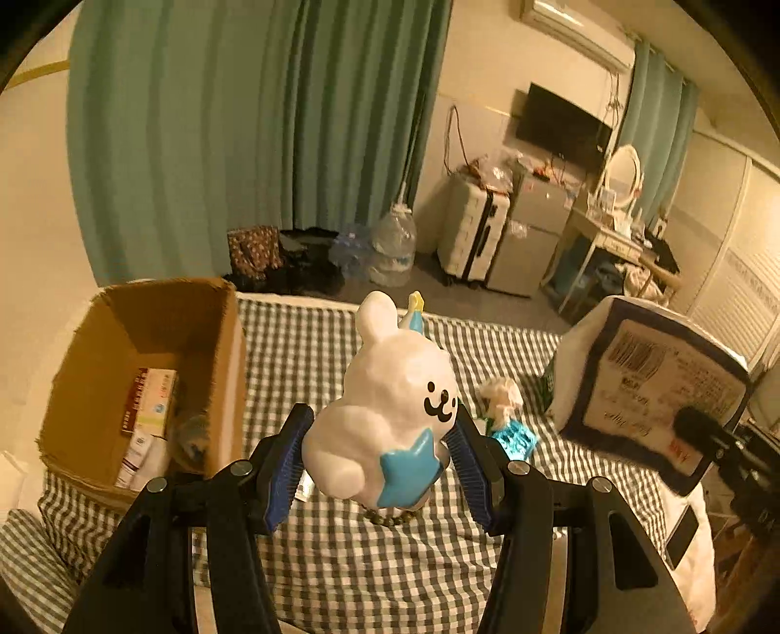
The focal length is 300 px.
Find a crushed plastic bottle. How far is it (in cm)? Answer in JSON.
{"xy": [394, 241], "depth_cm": 151.7}
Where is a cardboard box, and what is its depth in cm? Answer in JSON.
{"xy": [183, 326], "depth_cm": 37.3}
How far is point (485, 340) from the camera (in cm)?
54.2
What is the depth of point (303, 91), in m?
1.375
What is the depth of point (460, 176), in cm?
160.1
